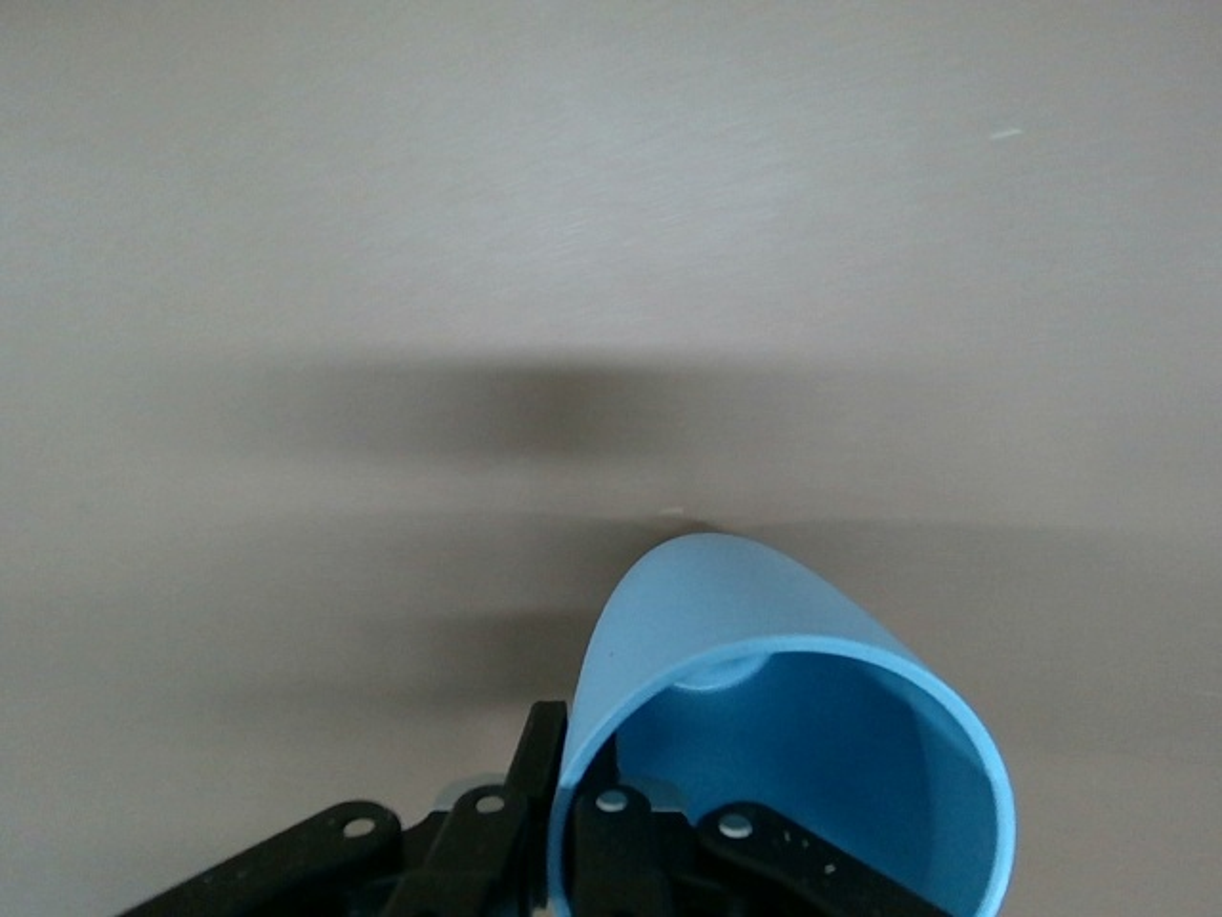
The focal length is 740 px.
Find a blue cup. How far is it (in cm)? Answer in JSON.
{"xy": [739, 682], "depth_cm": 24.1}
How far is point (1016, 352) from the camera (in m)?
0.228
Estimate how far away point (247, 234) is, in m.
0.217
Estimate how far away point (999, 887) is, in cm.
13.2
